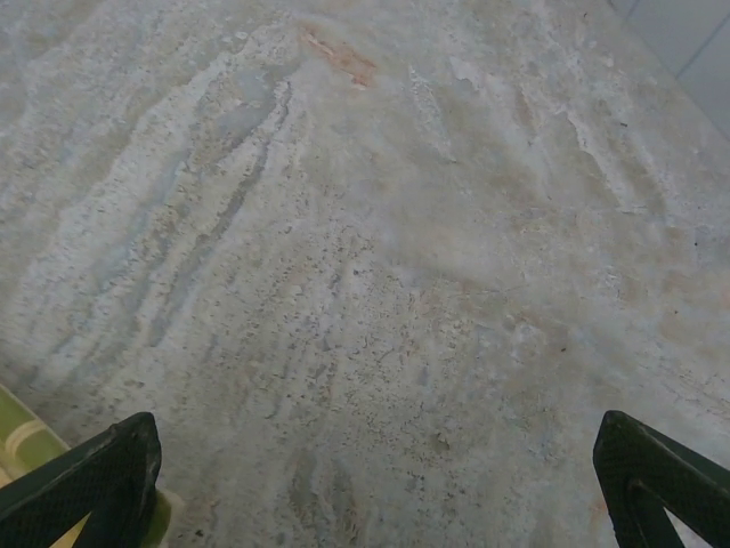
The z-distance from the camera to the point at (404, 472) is 12.9 centimetres.
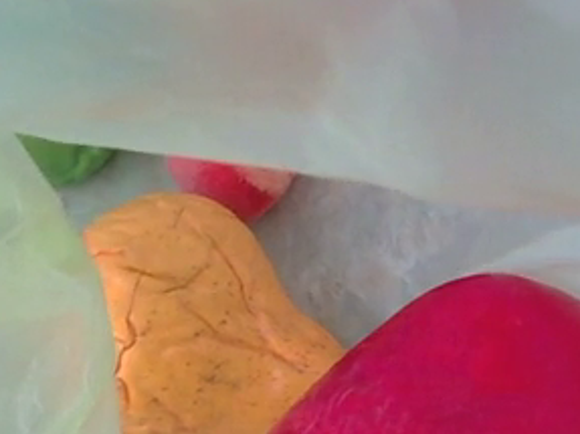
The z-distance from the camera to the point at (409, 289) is 23.1 centimetres.
